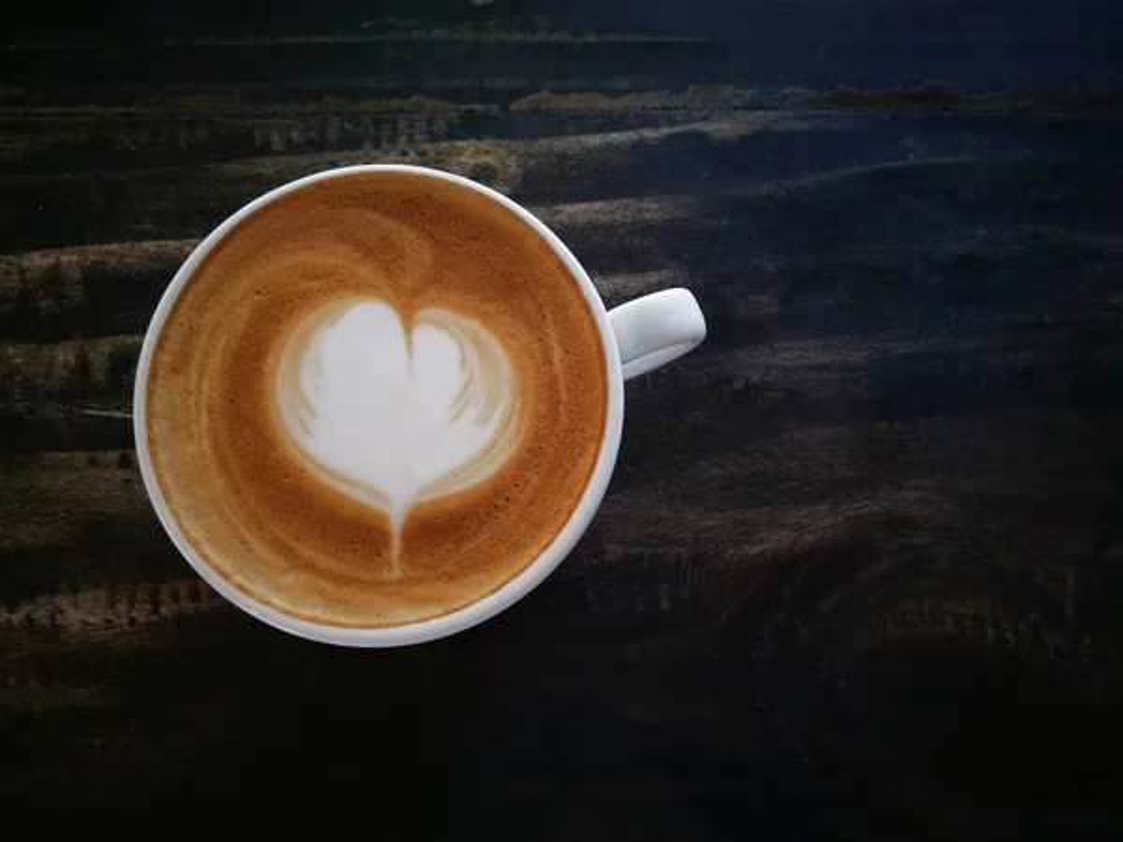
Query: Jaw opening for the coffee cup handle at column 656, row 330?
Result: 1.5 cm
Query: Would you mind estimating how wide the white ceramic cup at column 627, row 356 is?
Result: 9.6 cm
Query: If you stretched a string from the white ceramic cup at column 627, row 356 straight to the latte art heart at column 397, row 403, how long would it be?
Result: 5.1 cm
Query: Test: the latte art heart at column 397, row 403 width greater than 9 cm? (yes/no)
Result: no
Query: How far is the white ceramic cup at column 627, row 356 from me, looking through this camera?
Result: 34.0 cm
